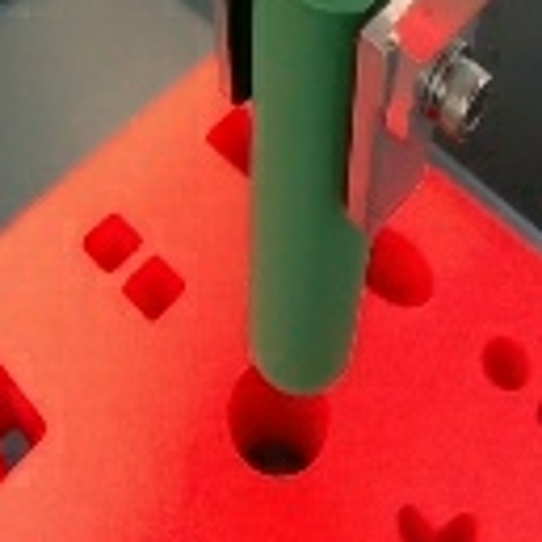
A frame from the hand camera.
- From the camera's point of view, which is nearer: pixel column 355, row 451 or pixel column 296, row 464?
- Pixel column 355, row 451
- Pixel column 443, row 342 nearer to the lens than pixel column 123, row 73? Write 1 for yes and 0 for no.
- 1
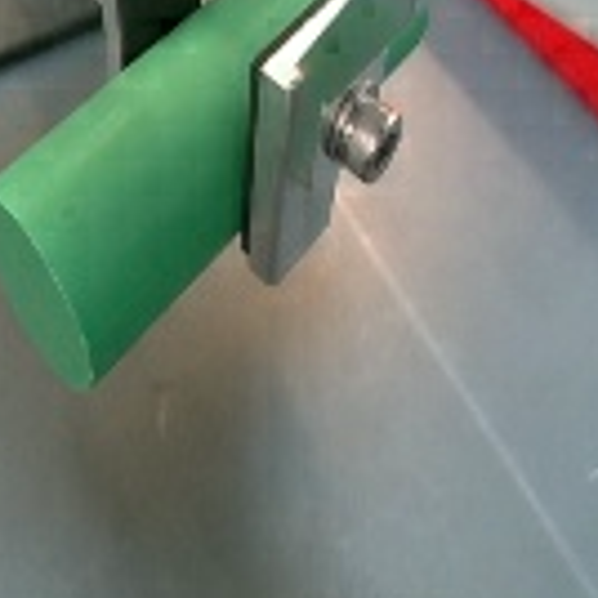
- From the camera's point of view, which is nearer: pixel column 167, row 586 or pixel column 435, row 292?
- Pixel column 167, row 586
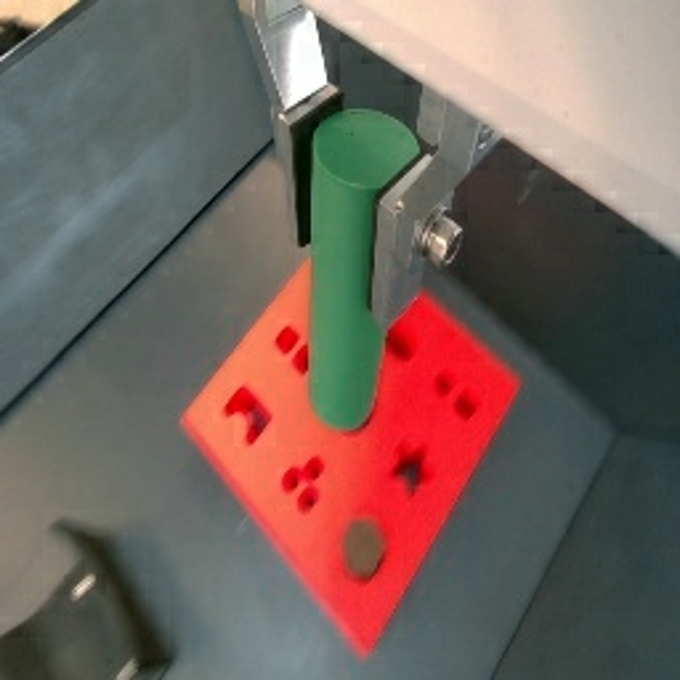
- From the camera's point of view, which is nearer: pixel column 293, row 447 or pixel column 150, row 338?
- Pixel column 293, row 447
